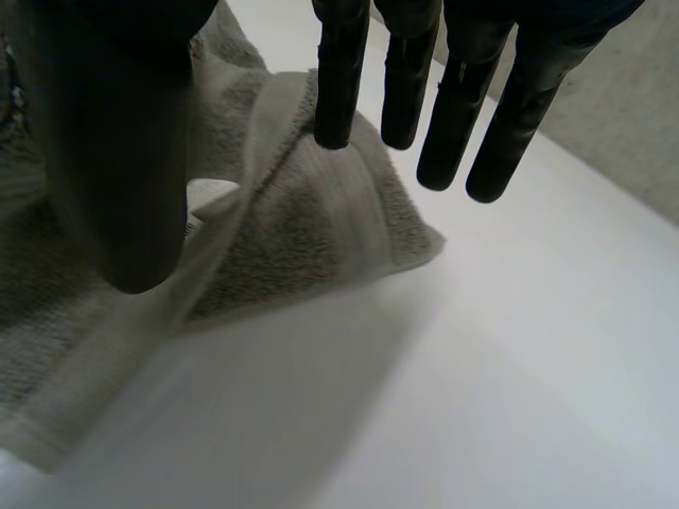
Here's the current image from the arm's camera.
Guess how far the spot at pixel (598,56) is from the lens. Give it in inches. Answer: Roughly 23.1 inches
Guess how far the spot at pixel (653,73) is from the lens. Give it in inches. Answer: Roughly 22.1 inches
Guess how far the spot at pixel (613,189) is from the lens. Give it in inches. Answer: Roughly 23.7 inches
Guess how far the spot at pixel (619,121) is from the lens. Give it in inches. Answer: Roughly 23.7 inches
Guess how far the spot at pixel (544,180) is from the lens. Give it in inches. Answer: Roughly 19.4 inches
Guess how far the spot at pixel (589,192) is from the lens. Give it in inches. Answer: Roughly 21.2 inches
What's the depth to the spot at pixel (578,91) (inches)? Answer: Roughly 24.3 inches
